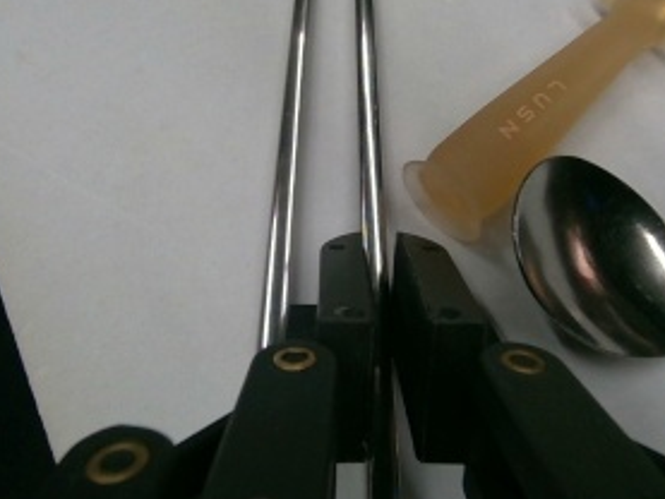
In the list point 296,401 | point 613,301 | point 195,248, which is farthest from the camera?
point 195,248

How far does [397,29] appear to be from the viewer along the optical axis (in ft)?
0.43

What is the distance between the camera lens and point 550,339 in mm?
109

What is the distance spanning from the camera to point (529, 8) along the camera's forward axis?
133 millimetres

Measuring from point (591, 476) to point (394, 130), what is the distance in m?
0.09

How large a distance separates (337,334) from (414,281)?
0.02m

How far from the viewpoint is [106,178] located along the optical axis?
4.84 inches

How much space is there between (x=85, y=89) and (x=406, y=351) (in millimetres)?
105

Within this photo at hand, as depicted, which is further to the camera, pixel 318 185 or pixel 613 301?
pixel 318 185

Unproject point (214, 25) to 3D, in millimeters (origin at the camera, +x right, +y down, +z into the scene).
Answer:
(-31, -59, 135)

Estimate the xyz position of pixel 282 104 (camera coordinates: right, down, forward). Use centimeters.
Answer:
(-1.2, -3.6, 12.7)

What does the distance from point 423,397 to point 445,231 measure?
0.05 m

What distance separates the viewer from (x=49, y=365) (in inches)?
4.34

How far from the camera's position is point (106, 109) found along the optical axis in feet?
0.42

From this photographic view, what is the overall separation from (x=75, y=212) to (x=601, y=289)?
11.3 cm

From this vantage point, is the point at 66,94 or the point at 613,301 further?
the point at 66,94

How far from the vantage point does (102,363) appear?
110 mm

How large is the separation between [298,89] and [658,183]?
0.09 meters

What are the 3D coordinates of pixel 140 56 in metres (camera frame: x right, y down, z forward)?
(-0.050, -0.050, 0.133)

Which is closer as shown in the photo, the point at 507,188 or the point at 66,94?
the point at 507,188

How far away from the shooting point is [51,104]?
130 millimetres

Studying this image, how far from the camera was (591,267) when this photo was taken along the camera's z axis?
0.313 ft

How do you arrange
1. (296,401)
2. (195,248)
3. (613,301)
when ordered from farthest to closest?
(195,248) > (613,301) > (296,401)
